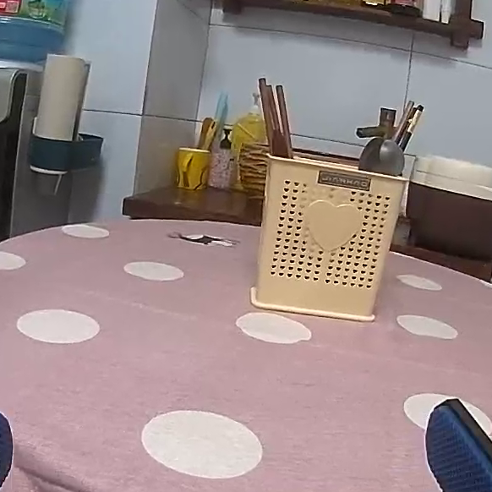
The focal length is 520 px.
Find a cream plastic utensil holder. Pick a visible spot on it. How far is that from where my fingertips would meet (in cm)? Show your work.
Where the fingertips would meet: pixel (217, 394), depth: about 13.1 cm
Cream plastic utensil holder: pixel (327, 228), depth: about 50.9 cm
Forward = object depth - fingertip depth = 50.9 - 13.1 = 37.8 cm
Right of the fingertips: about 10.9 cm
Down from the fingertips: about -6.6 cm
Total distance = sqrt(forward^2 + right^2 + down^2) = sqrt(37.8^2 + 10.9^2 + (-6.6)^2) = 39.9 cm
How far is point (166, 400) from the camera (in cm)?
33.4
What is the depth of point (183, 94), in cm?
135.5
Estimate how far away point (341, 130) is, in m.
1.420
